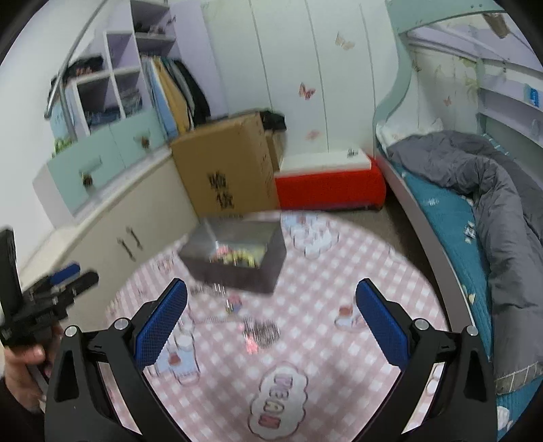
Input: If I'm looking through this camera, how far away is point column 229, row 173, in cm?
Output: It's 102.5 cm away.
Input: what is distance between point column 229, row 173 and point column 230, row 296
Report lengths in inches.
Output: Just about 32.3 in.
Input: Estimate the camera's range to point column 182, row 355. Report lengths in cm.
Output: Roughly 22.5 cm.
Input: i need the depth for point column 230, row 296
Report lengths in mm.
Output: Its depth is about 298 mm.
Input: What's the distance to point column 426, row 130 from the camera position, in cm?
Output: Approximately 121.6 cm.
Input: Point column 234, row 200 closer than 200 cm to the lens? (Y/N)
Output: Y
